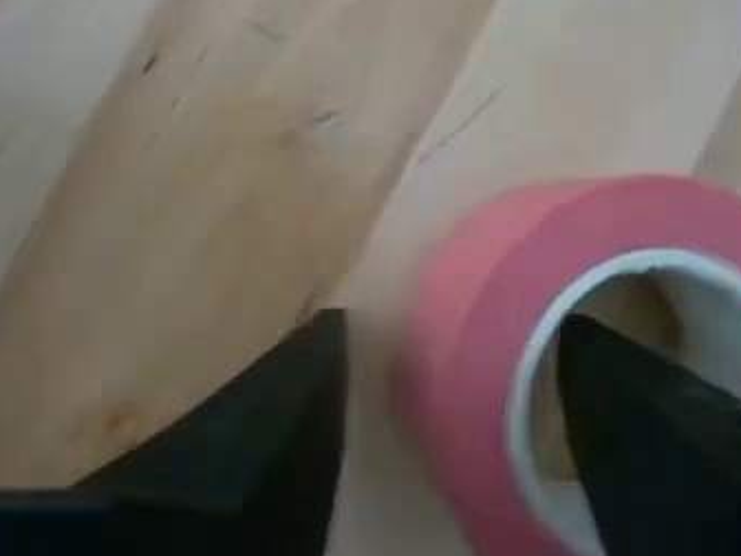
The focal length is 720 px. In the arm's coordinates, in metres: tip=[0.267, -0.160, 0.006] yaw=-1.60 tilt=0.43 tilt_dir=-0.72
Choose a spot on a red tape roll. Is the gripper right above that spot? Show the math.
Red tape roll: at (477, 338)
Where the gripper would land: (457, 346)
Gap right in the image ~ -0.002 m
Gap up in the image ~ 0.004 m
Image right, in the arm's axes = (cos(yaw), sin(yaw)) = (cos(-1.60), sin(-1.60)) = (-0.029, -1.000)
Image up, in the arm's axes = (-sin(yaw), cos(yaw)) = (1.000, -0.029)
Move = gap right * image right + gap up * image up = -0.002 * (-0.029, -1.000) + 0.004 * (1.000, -0.029) = (0.004, 0.002) m
New position = tip + move = (0.267, -0.160) + (0.004, 0.002) = (0.271, -0.158) m
Length of the move = sqrt(0.004**2 + 0.002**2) = 0.004 m
Lined up (within 0.02 m)? 0.004 < 0.02, so yes
